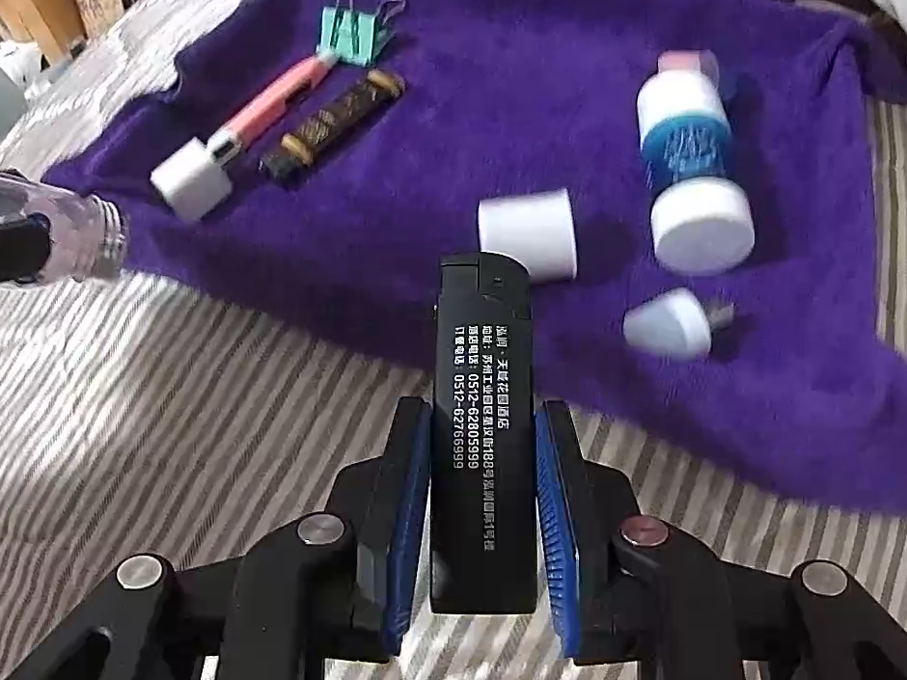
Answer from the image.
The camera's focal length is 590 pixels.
What is the depth of the purple towel at <521, 64> relative to the white roll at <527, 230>, as seen from the camera: closer or farther?
=> Farther.
Hey, how would you shift the black lighter at <483, 403> so it ends up where the purple towel at <521, 64> is? Use the camera's left/right, up/down and forward/back. Use centimeters.
=> Right: 1.9 cm; up: 12.9 cm; forward: 16.9 cm.
To bring the white roll over to the purple towel at <521, 64>, does the robot need to move it down or up in the image?
=> Up.
Would the white roll be narrow enough to fit between fingers spread 1 cm apart?
=> No.
